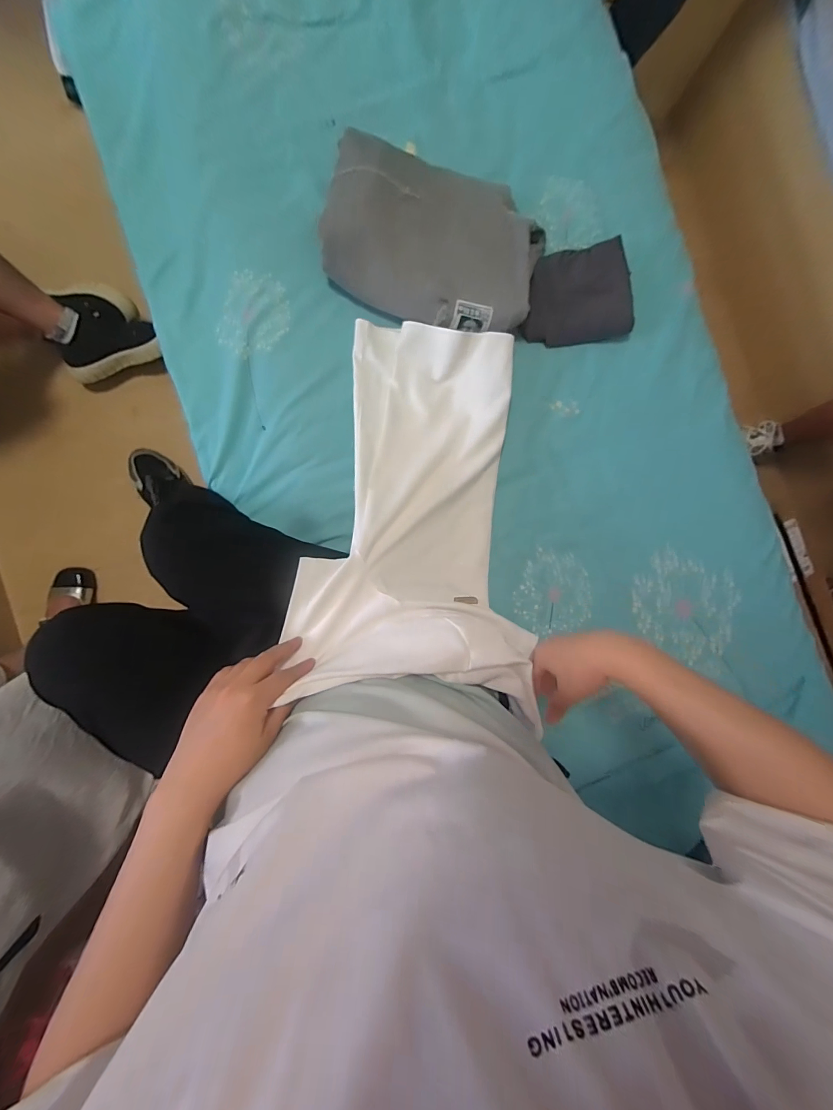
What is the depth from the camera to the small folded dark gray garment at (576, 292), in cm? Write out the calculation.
Opposite edges: (521, 325), (634, 324)
True span across the line of sight ≈ 20.4 cm
Span in the image = √((634 - 521)² + (325 - 324)²) = 113 px
Focal length ≈ 390 px
Depth = focal length × true span / span in the image = 390 × 20.4 / 113 = 70.4 cm
